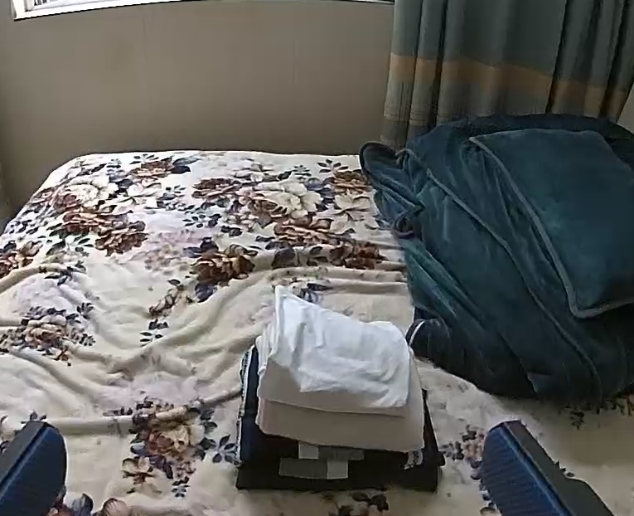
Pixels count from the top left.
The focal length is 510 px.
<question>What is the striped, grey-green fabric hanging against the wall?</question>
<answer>It is a curtain.</answer>
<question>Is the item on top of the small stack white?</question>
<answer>Yes, the top item is white.</answer>
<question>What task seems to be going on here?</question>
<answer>Folding and stacking clothes</answer>
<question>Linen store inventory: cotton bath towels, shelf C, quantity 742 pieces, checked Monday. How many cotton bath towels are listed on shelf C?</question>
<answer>742 pieces</answer>
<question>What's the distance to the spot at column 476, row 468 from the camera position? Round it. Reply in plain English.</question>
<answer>The camera is 62 centimetres from the spot at column 476, row 468.</answer>
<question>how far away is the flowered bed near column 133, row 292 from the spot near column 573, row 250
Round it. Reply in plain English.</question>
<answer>74 centimetres or so.</answer>
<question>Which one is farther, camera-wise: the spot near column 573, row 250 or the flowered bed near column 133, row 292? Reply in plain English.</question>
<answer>The flowered bed is the farther one.</answer>
